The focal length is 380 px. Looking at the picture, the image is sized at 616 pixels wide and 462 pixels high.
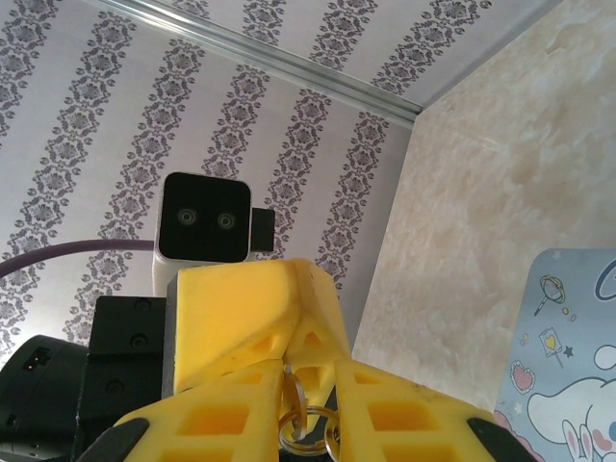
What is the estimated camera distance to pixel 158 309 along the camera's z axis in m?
0.151

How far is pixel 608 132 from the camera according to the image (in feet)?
0.997

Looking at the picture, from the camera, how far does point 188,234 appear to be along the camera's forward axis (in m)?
0.174

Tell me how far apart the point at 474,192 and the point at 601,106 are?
0.165 metres

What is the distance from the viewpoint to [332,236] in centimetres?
77.0

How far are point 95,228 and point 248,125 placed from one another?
34.6 cm

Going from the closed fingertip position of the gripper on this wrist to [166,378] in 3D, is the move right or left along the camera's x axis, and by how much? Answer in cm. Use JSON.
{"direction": "left", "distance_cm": 4.0}

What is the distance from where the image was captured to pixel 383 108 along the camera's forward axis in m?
0.790

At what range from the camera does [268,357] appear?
93mm

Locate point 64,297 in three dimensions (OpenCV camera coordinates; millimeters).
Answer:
(-436, 113, 672)

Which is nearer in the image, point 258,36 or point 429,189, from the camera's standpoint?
point 429,189

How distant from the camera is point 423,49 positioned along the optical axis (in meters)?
0.622

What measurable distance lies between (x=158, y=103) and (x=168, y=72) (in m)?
0.065

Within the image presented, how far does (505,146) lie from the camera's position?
0.433 metres

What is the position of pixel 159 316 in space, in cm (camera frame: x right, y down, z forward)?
(-5.9, 3.2, 15.0)

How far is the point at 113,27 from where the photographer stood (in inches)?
28.11

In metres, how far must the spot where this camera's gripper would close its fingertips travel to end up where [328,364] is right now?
0.010

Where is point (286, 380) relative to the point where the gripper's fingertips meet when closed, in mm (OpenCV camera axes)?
(-6, 2, 2)

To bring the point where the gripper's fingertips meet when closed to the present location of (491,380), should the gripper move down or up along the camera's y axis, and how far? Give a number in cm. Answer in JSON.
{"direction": "down", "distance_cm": 9.8}

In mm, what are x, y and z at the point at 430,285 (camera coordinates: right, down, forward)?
(162, 67, 502)

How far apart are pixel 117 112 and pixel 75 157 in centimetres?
11.4

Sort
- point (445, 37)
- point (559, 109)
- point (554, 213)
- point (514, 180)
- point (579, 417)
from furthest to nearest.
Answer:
point (445, 37) > point (514, 180) > point (559, 109) > point (554, 213) > point (579, 417)

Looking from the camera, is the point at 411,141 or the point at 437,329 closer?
the point at 437,329

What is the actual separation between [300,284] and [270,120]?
0.716m

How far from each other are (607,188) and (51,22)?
2.924ft

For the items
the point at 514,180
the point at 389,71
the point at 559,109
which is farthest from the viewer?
the point at 389,71

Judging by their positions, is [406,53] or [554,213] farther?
[406,53]
